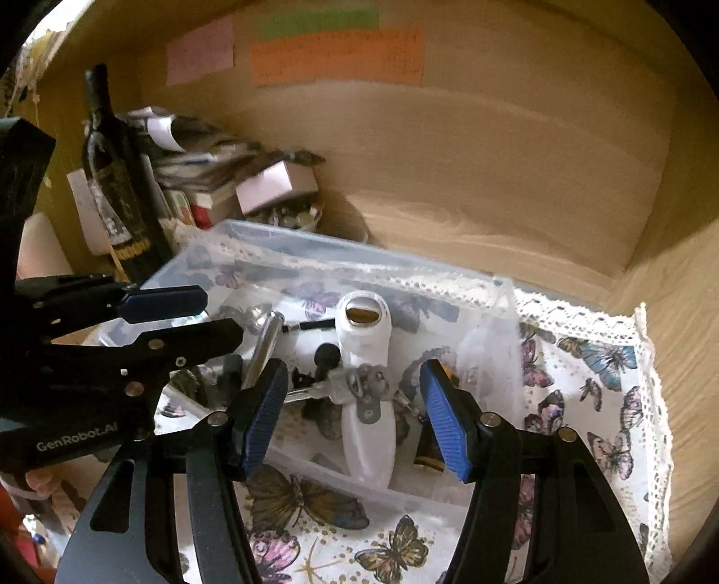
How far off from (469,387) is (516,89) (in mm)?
287

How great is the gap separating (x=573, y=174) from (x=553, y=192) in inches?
1.37

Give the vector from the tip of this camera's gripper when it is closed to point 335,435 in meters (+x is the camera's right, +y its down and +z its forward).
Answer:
(-0.013, 0.056, 0.042)

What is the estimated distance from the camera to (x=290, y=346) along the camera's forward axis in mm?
225

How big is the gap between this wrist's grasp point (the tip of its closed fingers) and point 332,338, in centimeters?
10.5

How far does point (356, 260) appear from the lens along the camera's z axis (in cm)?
22.3

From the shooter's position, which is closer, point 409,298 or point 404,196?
point 409,298

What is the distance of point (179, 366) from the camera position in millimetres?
96

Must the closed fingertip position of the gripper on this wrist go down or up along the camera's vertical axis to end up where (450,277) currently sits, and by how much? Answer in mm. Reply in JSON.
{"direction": "up", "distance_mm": 52}

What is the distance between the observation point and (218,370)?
0.662 feet

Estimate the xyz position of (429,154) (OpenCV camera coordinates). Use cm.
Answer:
(8.4, -15.7, 26.5)

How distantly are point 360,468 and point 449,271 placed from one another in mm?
147

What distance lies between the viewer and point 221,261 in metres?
0.291

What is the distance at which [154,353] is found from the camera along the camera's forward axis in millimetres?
85

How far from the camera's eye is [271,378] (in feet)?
0.331

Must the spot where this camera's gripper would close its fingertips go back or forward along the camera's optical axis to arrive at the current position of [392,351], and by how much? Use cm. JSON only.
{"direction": "forward", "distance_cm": 9.6}

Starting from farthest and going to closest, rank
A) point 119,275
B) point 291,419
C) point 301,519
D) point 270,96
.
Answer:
point 119,275, point 270,96, point 291,419, point 301,519

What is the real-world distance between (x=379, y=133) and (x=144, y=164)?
270 millimetres

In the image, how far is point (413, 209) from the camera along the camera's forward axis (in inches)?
12.38

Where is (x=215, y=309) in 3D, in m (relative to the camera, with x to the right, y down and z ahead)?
(-0.135, 0.011, 0.252)

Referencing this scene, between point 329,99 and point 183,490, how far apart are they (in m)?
0.386

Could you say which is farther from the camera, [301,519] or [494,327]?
[494,327]

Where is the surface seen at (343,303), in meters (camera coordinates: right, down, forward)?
(-0.007, 0.004, 0.209)

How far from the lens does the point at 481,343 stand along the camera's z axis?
0.711 feet

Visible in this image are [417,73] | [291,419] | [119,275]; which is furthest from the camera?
[119,275]

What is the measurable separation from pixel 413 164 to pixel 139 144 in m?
0.321
